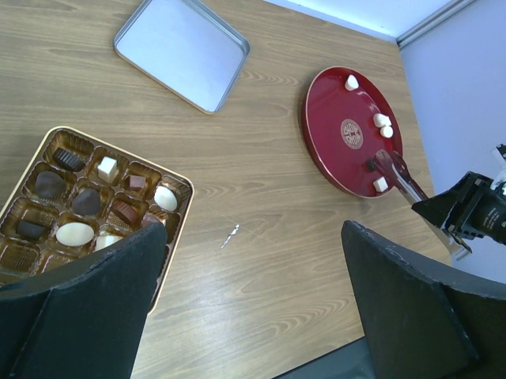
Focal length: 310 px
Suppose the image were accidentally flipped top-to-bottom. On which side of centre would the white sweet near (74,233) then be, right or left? left
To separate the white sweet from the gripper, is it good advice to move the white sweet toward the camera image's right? no
